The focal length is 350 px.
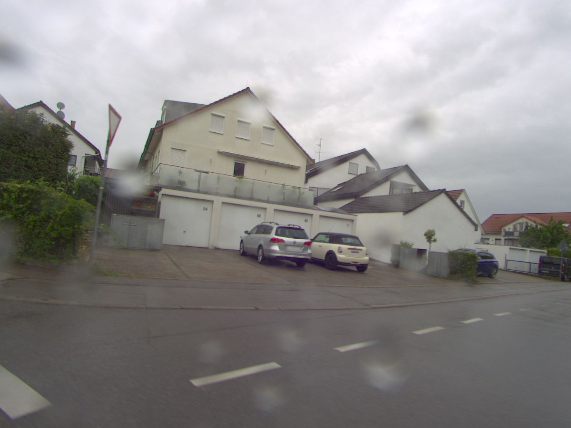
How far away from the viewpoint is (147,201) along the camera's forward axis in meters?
13.1

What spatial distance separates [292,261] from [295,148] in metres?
14.3

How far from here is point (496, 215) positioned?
6818 centimetres

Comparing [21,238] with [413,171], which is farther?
[413,171]

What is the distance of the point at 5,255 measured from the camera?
686 centimetres

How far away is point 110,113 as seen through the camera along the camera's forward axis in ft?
23.1

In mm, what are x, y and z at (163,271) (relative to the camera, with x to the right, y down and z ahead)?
(-2886, 1332, 8429)

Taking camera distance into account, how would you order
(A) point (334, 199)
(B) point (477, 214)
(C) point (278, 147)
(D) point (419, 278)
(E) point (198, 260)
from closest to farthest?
(E) point (198, 260) < (D) point (419, 278) < (C) point (278, 147) < (A) point (334, 199) < (B) point (477, 214)

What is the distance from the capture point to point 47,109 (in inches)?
1618

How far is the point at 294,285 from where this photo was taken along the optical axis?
8.75 m

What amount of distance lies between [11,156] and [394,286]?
12.0m

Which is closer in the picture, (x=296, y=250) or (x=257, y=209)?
(x=296, y=250)

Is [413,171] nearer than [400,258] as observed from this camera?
No

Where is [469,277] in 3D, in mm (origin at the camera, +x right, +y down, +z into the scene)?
(7873, 2627, 14796)

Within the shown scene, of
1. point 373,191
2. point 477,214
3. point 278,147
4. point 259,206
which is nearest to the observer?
point 259,206

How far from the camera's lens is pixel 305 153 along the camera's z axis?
2536cm

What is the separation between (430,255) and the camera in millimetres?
16745

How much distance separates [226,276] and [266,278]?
1064mm

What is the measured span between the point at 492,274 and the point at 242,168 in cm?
1626

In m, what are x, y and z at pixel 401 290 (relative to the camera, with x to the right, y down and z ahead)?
(3.42, 2.15, 10.19)

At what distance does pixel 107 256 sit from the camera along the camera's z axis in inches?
391

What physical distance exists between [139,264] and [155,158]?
18.6 metres

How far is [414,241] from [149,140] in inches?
700
